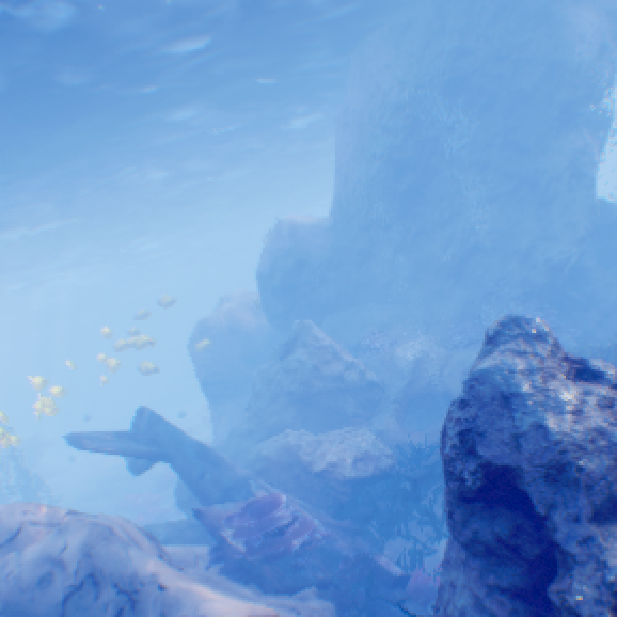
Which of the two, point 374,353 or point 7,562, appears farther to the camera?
point 374,353

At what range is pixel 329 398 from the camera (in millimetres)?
19459

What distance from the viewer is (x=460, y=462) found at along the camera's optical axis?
19.8 feet

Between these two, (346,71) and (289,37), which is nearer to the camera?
(289,37)

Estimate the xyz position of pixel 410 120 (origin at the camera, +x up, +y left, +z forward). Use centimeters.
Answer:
(568, -332, 2205)

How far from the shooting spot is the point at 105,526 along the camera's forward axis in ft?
32.1

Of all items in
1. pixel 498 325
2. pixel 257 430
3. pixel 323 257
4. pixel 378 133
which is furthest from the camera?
pixel 323 257

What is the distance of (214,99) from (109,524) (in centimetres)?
1747

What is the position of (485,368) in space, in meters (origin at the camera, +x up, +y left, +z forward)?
(-0.59, -1.71, 6.37)

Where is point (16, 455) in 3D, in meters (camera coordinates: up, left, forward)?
(-6.64, 12.56, 30.89)

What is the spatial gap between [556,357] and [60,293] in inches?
2395

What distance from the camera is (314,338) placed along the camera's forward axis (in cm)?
1994

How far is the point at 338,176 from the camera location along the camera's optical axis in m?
24.0

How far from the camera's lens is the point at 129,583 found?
9038 mm

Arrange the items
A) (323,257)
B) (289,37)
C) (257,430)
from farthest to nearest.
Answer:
(323,257) > (289,37) > (257,430)

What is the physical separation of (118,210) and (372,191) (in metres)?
17.9

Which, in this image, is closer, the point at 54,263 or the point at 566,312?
the point at 566,312

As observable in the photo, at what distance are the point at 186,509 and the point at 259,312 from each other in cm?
1088

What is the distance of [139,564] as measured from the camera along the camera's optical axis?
9.10 m

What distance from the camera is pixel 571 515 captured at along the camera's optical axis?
525 centimetres

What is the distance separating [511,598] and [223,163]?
98.9 ft

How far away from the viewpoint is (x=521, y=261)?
21564mm

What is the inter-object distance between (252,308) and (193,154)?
22.9 feet
